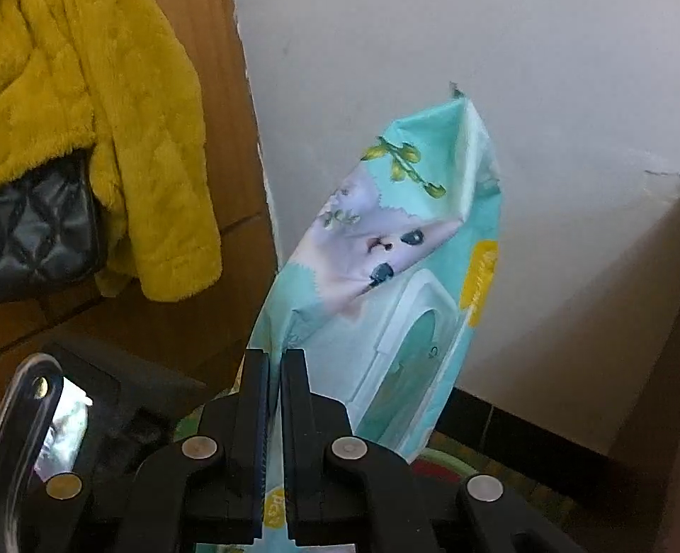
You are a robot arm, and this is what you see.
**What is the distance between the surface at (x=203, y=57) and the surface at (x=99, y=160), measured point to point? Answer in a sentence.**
The Euclidean distance from the surface at (x=203, y=57) to the surface at (x=99, y=160) measures 11.1 in.

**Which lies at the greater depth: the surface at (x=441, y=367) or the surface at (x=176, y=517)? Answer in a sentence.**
In terms of distance to the camera, between the surface at (x=441, y=367) and the surface at (x=176, y=517) the larger belongs to the surface at (x=441, y=367).

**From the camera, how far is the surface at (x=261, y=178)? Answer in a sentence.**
The distance between the lens and the surface at (x=261, y=178) is 29.4 in.

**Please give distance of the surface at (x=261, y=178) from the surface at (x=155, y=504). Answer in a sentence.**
The distance from the surface at (x=261, y=178) to the surface at (x=155, y=504) is 28.4 in.

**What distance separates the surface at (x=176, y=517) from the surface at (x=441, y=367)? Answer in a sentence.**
The straight-line distance between the surface at (x=176, y=517) and the surface at (x=441, y=367) is 4.8 in.

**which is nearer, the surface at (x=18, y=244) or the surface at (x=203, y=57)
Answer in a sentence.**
Looking at the surface at (x=18, y=244) and the surface at (x=203, y=57), what sits nearer the lens is the surface at (x=18, y=244).

